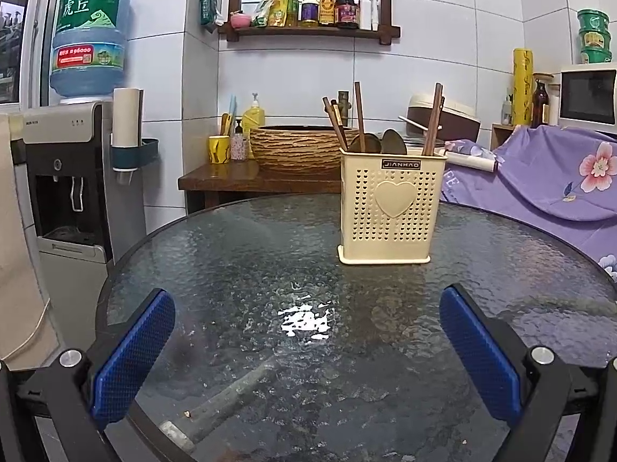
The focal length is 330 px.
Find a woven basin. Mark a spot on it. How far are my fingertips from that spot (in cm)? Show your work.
Where the fingertips would meet: pixel (307, 279), depth ≈ 13.1 cm
Woven basin: pixel (283, 149), depth ≈ 101.4 cm
Forward = object depth - fingertip depth = 101.4 - 13.1 = 88.3 cm
Right of the fingertips ≈ -7.6 cm
Down from the fingertips ≈ -17.3 cm
Straight-line distance = √(forward² + right² + down²) = √(88.3² + (-7.6)² + (-17.3)²) = 90.3 cm
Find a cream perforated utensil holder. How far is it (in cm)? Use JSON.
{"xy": [391, 194], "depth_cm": 42.5}
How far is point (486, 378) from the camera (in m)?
0.07
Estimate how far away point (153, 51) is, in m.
0.95
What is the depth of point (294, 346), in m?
0.28
